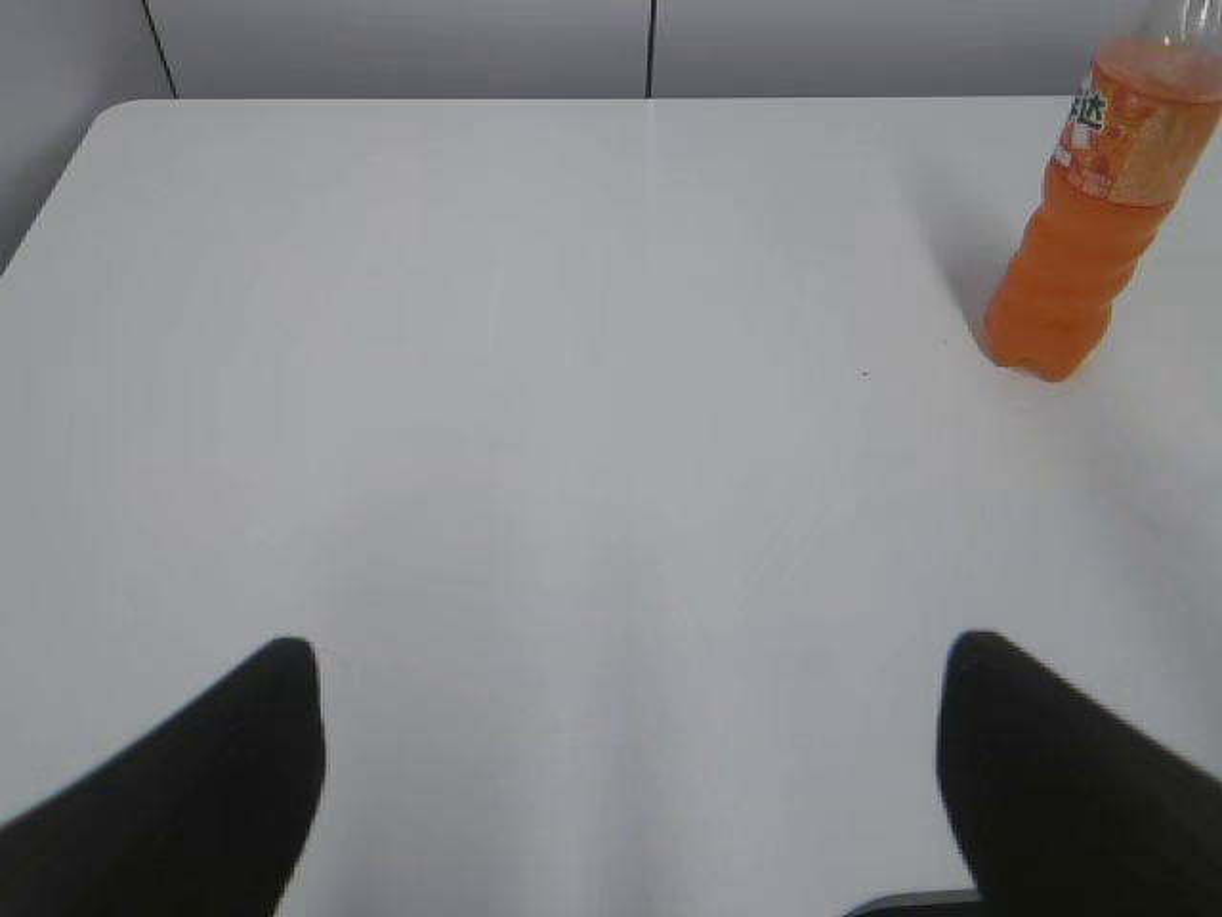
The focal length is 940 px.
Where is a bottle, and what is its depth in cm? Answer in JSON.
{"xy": [1091, 249], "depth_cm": 44.4}
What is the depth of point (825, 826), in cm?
33.2
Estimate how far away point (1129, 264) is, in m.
0.449
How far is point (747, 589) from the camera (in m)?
0.398
